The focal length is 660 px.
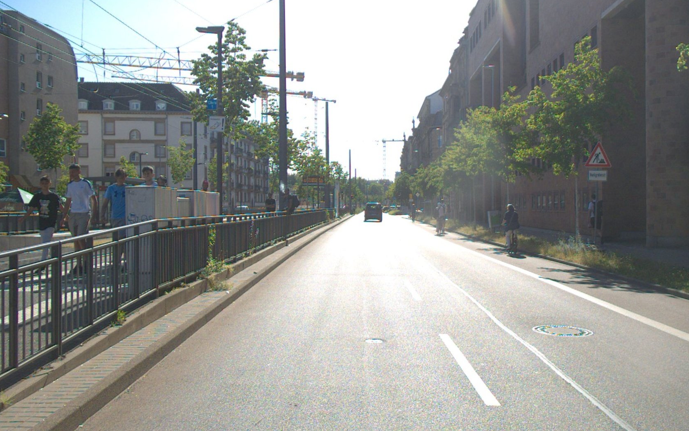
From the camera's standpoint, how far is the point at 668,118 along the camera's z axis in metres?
21.5

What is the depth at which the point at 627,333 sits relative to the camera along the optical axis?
28.0 ft

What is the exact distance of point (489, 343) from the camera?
7736 mm

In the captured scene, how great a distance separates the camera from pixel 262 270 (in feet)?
48.2

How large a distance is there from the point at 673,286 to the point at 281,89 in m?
17.4

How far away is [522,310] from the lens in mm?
10131

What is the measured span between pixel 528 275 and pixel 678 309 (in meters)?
4.95

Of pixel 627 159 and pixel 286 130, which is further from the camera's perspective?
pixel 286 130

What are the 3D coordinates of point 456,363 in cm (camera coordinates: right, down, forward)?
(112, 142, 668)

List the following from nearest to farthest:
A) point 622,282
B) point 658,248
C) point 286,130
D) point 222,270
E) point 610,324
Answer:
point 610,324
point 222,270
point 622,282
point 658,248
point 286,130

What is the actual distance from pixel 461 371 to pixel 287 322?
318 centimetres

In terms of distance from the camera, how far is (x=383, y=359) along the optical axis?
680 cm

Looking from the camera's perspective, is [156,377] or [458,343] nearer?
[156,377]

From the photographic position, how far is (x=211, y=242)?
461 inches

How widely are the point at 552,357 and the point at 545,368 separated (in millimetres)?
367

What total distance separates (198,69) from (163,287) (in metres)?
9.64

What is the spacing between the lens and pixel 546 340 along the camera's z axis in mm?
7881

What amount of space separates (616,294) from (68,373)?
392 inches

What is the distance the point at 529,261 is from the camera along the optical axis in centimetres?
1924

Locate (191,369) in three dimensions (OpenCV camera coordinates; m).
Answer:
(-1.44, 1.39, 6.36)

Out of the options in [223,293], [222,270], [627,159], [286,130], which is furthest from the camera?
[286,130]

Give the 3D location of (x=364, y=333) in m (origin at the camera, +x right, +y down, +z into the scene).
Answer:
(0.25, 1.39, 8.25)

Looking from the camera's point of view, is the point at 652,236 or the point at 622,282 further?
the point at 652,236
